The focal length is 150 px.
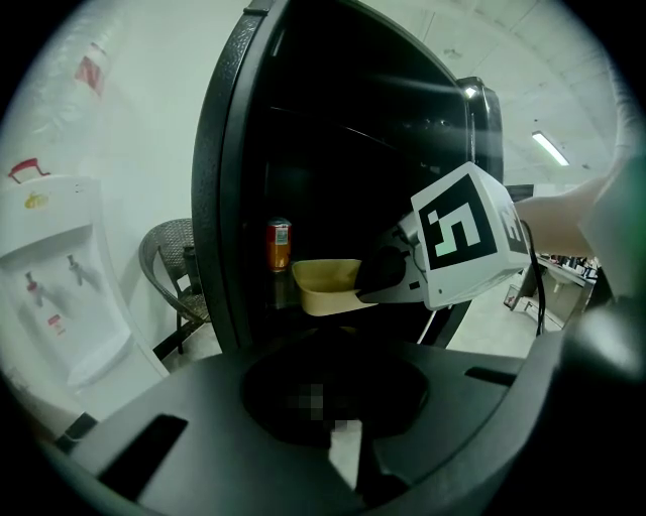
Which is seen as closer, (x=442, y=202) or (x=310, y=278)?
(x=442, y=202)

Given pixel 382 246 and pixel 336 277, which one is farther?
pixel 336 277

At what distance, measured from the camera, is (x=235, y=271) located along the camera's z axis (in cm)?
10.6

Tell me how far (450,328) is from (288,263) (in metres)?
0.385

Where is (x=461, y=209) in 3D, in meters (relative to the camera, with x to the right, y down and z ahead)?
(0.089, -0.031, 0.076)

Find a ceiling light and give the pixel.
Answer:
(549, 147)

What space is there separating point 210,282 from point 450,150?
391 millimetres

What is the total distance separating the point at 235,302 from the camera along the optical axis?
11.4 centimetres

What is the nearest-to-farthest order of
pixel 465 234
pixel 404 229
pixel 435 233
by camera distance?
pixel 465 234 → pixel 435 233 → pixel 404 229

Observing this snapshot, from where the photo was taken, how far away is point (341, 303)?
0.217m

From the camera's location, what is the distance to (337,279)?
1.022ft

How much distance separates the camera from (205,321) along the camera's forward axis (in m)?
0.413

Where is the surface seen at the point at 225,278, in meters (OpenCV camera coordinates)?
(-0.077, 0.017, 0.105)

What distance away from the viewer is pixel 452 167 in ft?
0.664

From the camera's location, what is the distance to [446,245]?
0.089 metres

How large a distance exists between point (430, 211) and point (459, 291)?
0.207 feet

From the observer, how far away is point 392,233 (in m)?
0.174

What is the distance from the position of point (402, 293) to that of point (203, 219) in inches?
7.70
